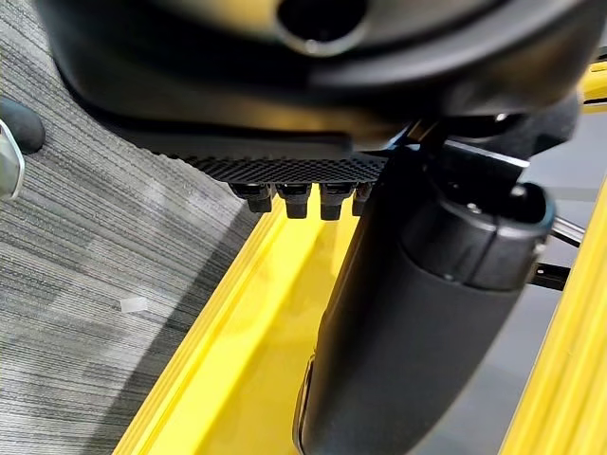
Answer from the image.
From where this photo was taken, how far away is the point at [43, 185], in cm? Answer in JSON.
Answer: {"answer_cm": 43.1}
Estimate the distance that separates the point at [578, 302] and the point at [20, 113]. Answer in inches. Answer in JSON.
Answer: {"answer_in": 26.3}
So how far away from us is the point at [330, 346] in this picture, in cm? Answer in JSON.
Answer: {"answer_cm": 8.0}
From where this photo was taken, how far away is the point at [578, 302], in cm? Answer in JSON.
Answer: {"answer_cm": 18.8}
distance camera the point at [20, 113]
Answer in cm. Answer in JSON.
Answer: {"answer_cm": 39.6}
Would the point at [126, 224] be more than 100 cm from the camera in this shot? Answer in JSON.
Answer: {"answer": false}
